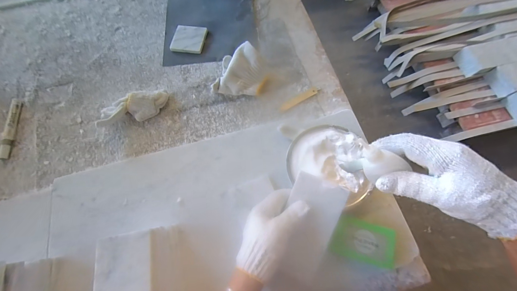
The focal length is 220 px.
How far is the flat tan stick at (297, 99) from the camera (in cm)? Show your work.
Edge pixels: (279, 109), (318, 88)
Physical size: about 9.8 cm
Size in the image = sqrt((318 - 279)^2 + (109 - 88)^2) = 44 px
Distance = focal length * physical size / size in the image = 220 * 9.8 / 44 = 49.0 cm
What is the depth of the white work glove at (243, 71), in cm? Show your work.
Edge pixels: (217, 78), (266, 78)
Physical size: about 10.9 cm
Size in the image = 266 - 217 = 49 px
Distance = focal length * physical size / size in the image = 220 * 10.9 / 49 = 48.9 cm
